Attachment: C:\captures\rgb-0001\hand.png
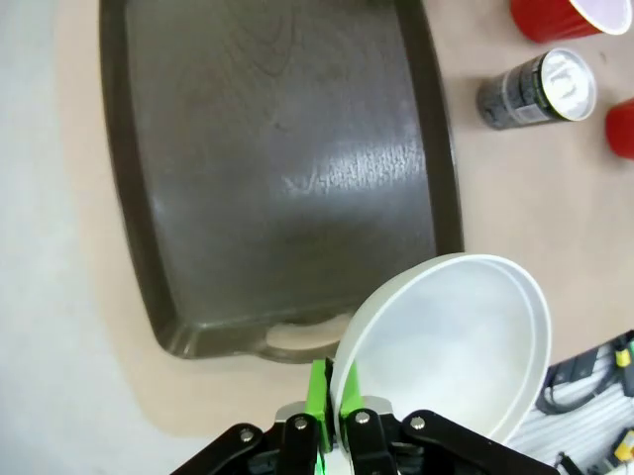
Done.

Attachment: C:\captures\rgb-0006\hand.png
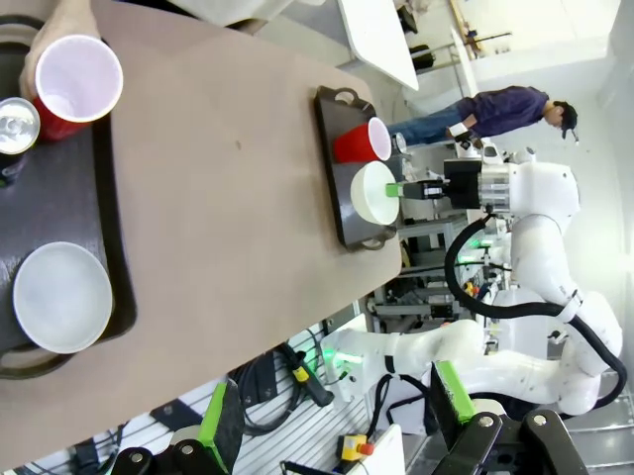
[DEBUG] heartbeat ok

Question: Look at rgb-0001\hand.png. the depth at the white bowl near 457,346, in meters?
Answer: 0.150

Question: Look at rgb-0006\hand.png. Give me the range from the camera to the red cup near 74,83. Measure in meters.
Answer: 0.321

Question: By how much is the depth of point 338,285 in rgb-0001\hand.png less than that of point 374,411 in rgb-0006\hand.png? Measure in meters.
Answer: 0.785

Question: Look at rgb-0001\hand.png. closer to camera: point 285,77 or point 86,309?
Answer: point 285,77

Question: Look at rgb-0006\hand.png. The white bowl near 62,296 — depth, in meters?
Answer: 0.324

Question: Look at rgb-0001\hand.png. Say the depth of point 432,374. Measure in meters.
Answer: 0.152

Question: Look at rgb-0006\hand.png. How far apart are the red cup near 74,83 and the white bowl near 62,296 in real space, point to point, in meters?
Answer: 0.244

